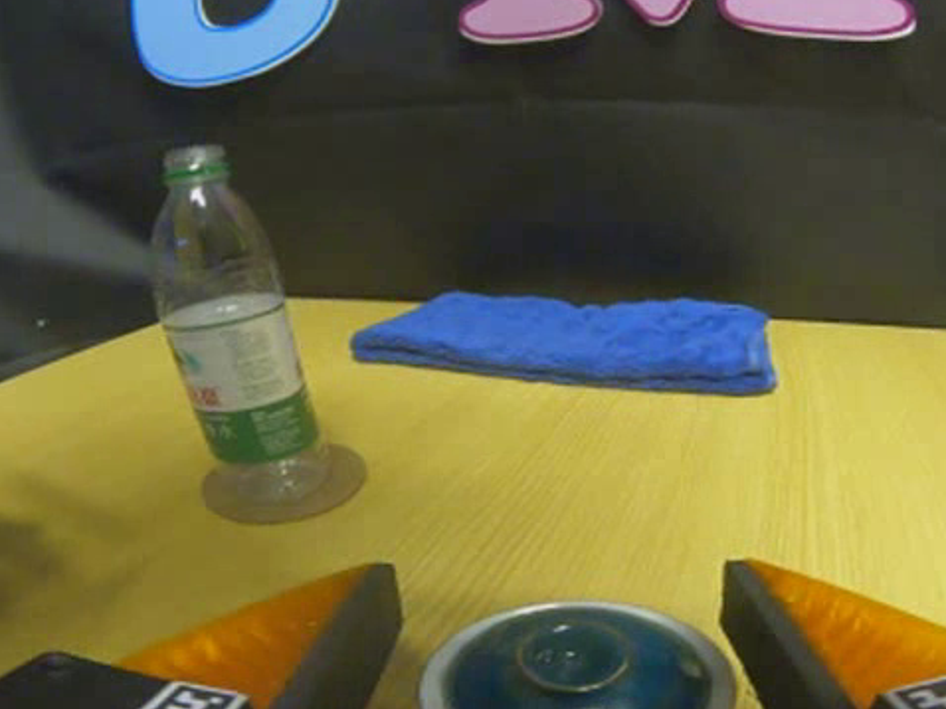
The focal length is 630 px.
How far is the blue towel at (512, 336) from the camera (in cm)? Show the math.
True span ≈ 33.7 cm
Edges: (363, 329), (770, 350)
Span in the image = √((770 - 363)² + (350 - 329)²) = 408 px
Distance from the camera = focal length · true span / span in the image = 630 · 33.7 / 408 = 52.0 cm
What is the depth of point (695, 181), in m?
0.536
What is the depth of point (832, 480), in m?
0.315
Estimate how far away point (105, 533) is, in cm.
26.5
